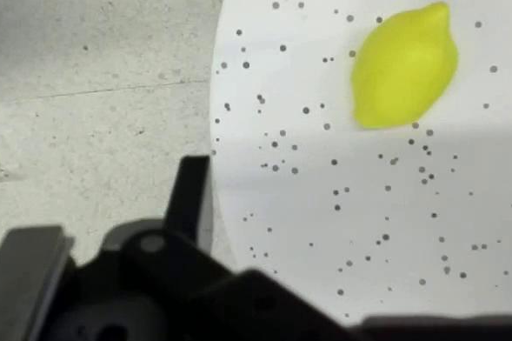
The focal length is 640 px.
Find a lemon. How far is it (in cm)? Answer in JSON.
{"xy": [405, 65], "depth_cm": 25.8}
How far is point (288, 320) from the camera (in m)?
0.087
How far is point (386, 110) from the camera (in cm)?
26.8
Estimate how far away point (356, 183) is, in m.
0.291
